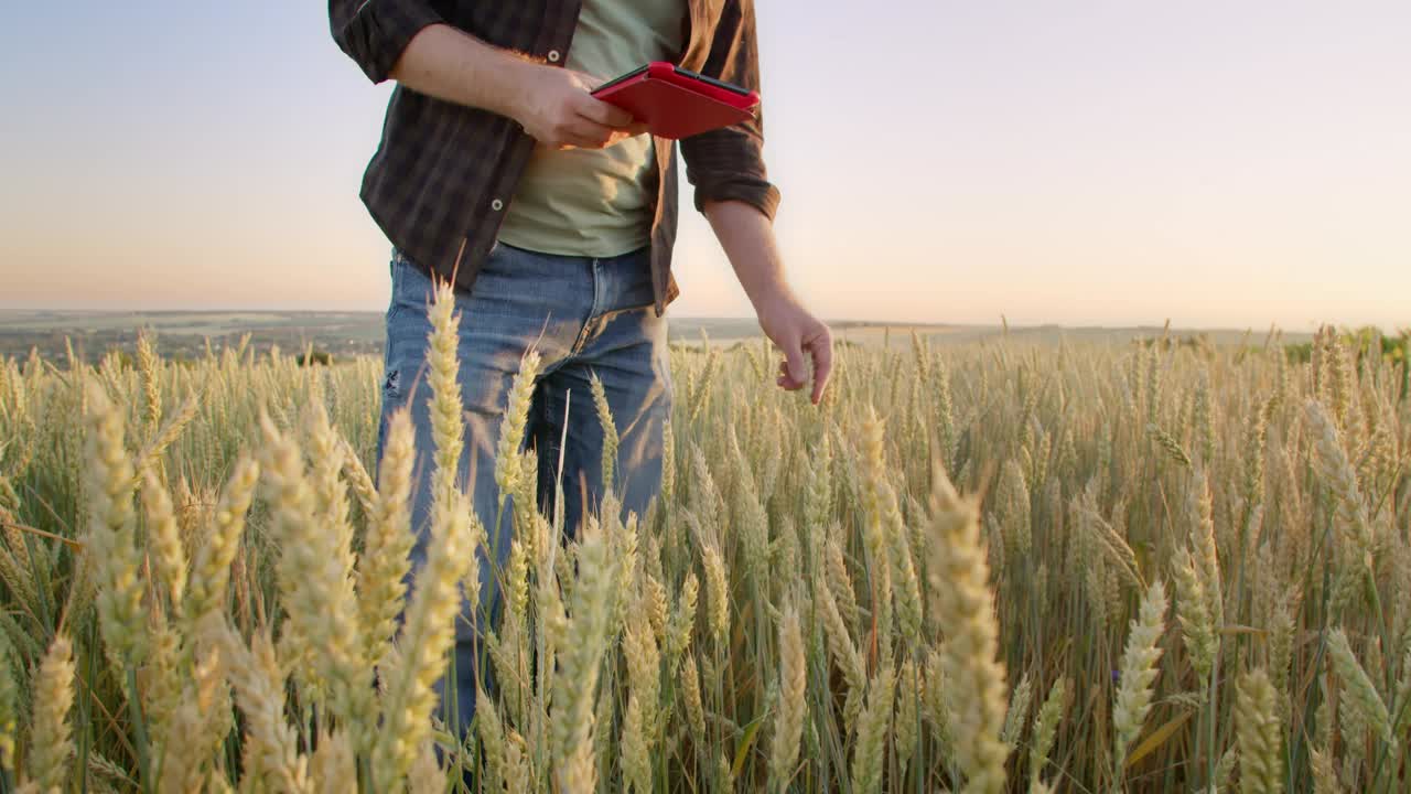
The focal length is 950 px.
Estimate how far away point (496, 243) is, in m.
1.384
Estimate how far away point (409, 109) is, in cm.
142.2
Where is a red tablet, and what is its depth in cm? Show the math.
Location: (678, 100)
Edge pixels: (595, 89), (754, 110)
Apparent size = √((754 − 595)² + (110 − 89)²) = 160 px
True size ≈ 20.2 cm
Distance from the camera = focal length × true size / apparent size = 950 × 20.2 / 160 = 119.9 cm
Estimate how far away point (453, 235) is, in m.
1.323
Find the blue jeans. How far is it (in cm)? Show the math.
Location: (488, 366)
Edge pixels: (447, 722), (573, 260)
Apparent size = √((573 − 447)² + (722 − 260)²) = 479 px
True size ≈ 72.5 cm
Distance from the camera = focal length × true size / apparent size = 950 × 72.5 / 479 = 143.8 cm
